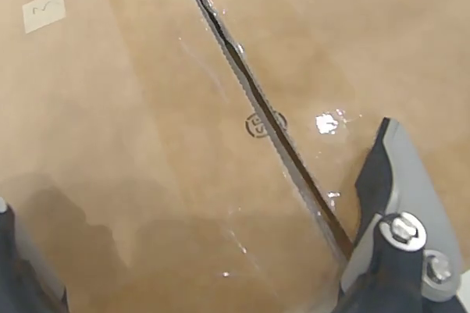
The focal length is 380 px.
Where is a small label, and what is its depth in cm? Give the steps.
Position in the image: (46, 9)
Opposite edges: (23, 20), (63, 3)
Size in the image = sqrt((63 - 23)^2 + (20 - 3)^2) = 43 px
Physical size: about 2.0 cm
Distance from the camera = focal length * physical size / size in the image = 380 * 2.0 / 43 = 17.7 cm
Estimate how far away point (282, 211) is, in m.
0.114
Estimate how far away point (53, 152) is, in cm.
13.4
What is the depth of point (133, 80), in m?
0.143
